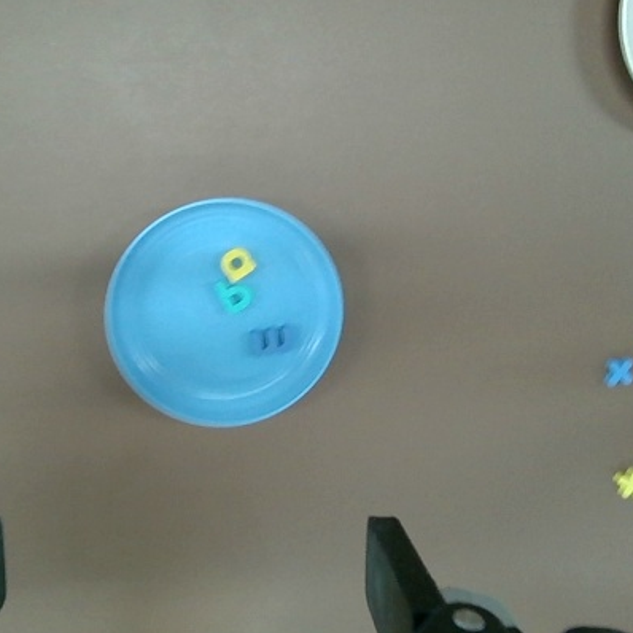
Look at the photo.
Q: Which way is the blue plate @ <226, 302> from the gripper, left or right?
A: Right, that's it.
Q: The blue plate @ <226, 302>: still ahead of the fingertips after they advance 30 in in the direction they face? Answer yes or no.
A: no
